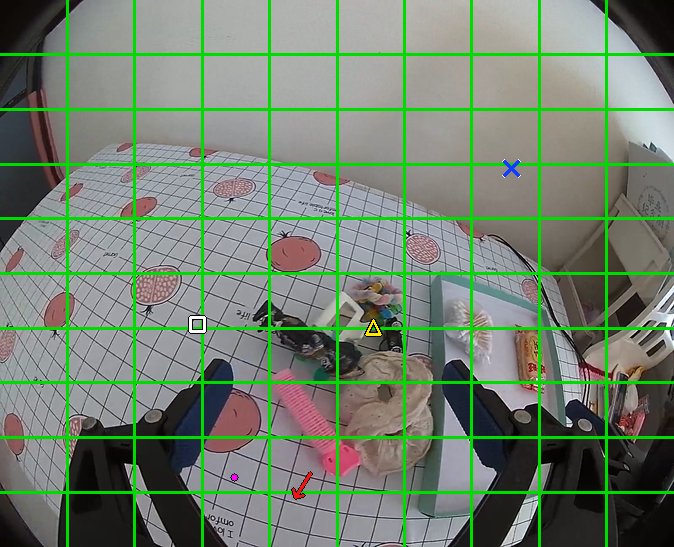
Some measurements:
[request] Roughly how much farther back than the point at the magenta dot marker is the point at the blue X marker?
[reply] 0.235 metres
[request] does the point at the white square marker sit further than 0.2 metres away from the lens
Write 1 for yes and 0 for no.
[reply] 1
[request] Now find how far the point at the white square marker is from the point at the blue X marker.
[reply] 0.612 metres
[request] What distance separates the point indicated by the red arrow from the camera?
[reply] 0.172 metres
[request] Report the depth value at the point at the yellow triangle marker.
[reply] 0.291 metres
